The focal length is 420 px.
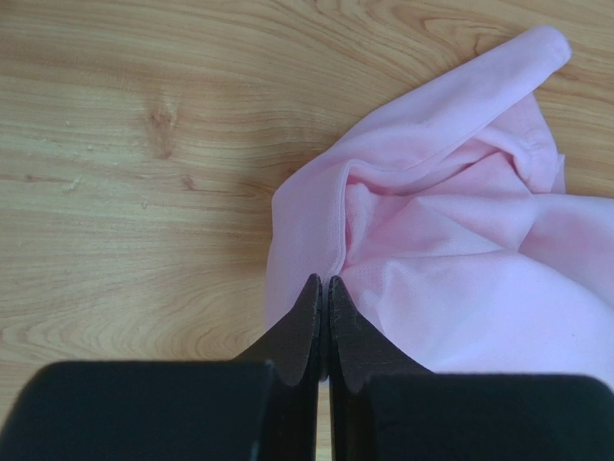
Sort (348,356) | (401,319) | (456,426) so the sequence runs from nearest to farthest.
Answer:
(456,426) < (348,356) < (401,319)

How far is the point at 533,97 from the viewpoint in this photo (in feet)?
0.887

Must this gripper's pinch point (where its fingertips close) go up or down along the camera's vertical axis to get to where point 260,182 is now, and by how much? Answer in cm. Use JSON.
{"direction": "up", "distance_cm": 4.8}

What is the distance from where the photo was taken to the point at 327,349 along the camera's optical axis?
85mm

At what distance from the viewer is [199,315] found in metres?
0.242

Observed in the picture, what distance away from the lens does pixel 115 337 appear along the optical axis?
0.232 m

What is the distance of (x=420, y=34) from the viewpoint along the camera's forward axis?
25.8 cm

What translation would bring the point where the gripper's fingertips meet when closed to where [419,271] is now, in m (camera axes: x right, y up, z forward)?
(0.050, 0.000, 0.059)

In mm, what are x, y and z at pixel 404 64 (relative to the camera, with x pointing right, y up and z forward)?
(61, 103, 257)

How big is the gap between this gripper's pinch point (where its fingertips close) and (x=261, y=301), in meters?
0.109

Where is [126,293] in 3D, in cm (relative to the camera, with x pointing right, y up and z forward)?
(-9.9, -3.5, 23.2)

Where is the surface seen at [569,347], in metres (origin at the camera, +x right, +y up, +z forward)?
(0.160, -0.071, 0.242)

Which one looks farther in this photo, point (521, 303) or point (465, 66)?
point (465, 66)

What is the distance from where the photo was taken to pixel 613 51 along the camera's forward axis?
29.5 cm

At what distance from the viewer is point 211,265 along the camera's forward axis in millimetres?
241

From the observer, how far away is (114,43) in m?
0.218

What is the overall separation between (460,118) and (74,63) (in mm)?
214

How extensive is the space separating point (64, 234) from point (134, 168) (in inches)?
1.94

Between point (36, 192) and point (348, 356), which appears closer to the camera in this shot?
point (348, 356)

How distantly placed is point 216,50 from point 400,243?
0.146m

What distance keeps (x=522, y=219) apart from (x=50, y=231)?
0.903 ft

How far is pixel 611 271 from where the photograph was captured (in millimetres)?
285

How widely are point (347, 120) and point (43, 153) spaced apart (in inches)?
6.47

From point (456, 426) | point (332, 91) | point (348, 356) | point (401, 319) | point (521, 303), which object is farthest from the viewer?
point (332, 91)

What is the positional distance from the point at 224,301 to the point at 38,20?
17.1 cm

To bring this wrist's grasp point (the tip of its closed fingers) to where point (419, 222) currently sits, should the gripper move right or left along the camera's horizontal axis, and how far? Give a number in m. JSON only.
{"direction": "right", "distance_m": 0.057}

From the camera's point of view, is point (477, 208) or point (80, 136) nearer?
point (80, 136)
